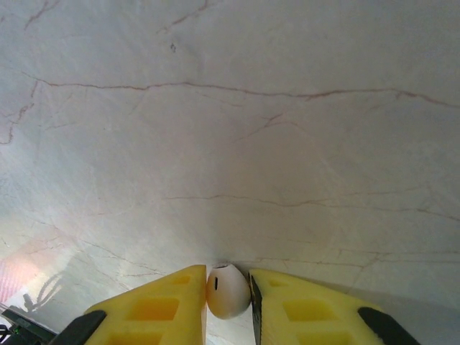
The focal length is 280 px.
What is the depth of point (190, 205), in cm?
8.6
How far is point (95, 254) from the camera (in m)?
0.15
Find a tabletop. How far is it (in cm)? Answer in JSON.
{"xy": [230, 107], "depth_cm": 6.1}
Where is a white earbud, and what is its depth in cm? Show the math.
Location: (229, 295)
Opposite edges: (222, 266), (232, 317)
Size in pixels = sqrt((232 - 222)^2 + (317 - 266)^2) = 52 px
True size ≈ 1.5 cm
Depth = focal length * true size / size in pixels = 280 * 1.5 / 52 = 8.1 cm
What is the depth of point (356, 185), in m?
0.06
